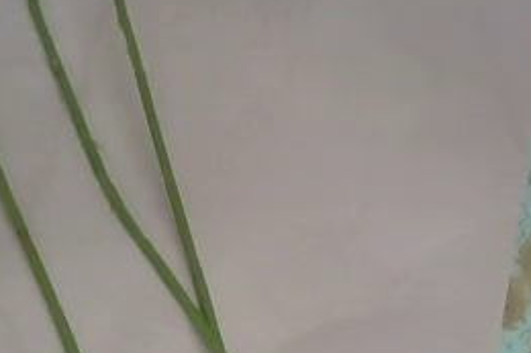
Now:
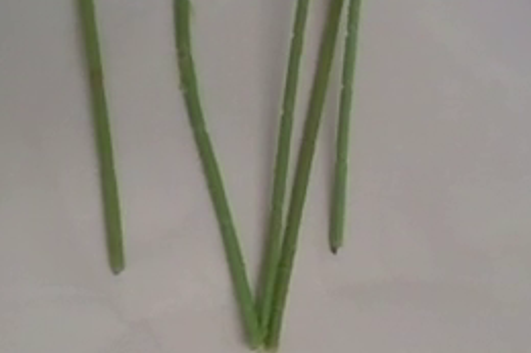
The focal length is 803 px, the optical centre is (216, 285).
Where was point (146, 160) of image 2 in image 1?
[83, 290]
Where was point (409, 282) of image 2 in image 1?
[352, 323]
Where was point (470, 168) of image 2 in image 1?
[378, 209]
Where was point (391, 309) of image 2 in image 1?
[342, 351]
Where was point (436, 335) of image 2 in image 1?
out of view
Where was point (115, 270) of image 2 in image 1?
out of view
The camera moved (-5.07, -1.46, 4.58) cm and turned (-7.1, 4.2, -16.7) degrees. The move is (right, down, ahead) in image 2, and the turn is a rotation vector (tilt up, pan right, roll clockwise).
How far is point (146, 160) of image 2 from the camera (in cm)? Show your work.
In image 1: (83, 290)
Lens distortion: small
Without the rotation = (83, 290) rotated by (7.1, -4.2, 16.7) degrees = (40, 143)
Parallax in x = 40 − 146 = -106 px
Pixels from centre = 40 − 216 = -176 px
Depth = (focal length × move right − pixels from centre × move ahead) / parallax = (803 × (-5.07) − (-176) × 4.58) / (-106) = (-4071.21 − (-806.08)) / (-106) = -3265.13 / (-106) = 30.8 cm
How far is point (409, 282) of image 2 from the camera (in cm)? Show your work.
In image 1: (352, 323)
Lens distortion: small
Without the rotation = (352, 323) rotated by (7.1, -4.2, 16.7) degrees = (291, 253)
Parallax in x = 291 − 409 = -118 px
Pixels from centre = 291 − 216 = 75 px
Depth = (focal length × move right − pixels from centre × move ahead) / parallax = (803 × (-5.07) − 75 × 4.58) / (-118) = (-4071.21 − 343.5) / (-118) = -4414.71 / (-118) = 37.4 cm
